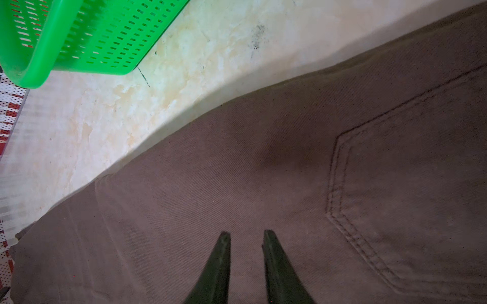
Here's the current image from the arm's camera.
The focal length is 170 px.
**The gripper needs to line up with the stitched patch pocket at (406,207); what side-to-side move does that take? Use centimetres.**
right 10.2 centimetres

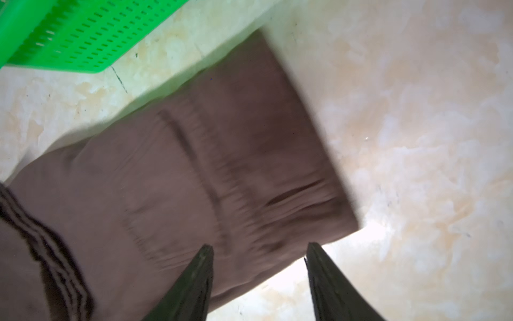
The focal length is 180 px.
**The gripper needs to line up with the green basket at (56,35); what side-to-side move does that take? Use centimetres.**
left 15.5 centimetres

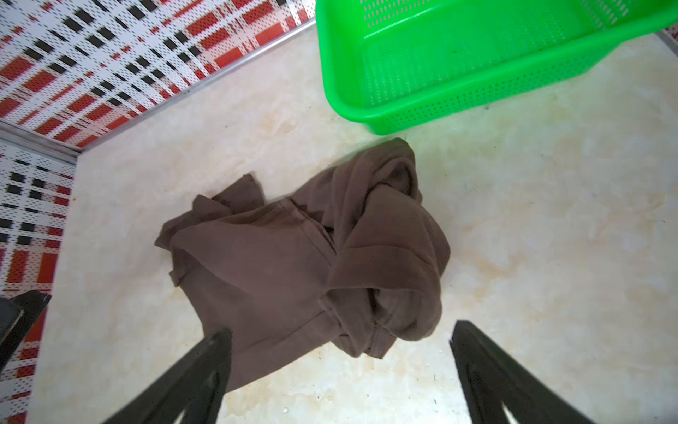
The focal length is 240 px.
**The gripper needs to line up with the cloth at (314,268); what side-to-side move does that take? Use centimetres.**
left 2.8 centimetres

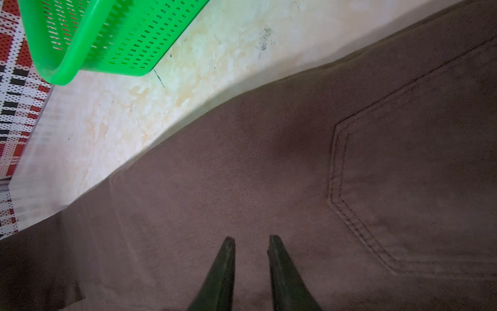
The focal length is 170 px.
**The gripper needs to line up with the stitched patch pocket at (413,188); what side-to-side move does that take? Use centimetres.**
right 10.5 centimetres

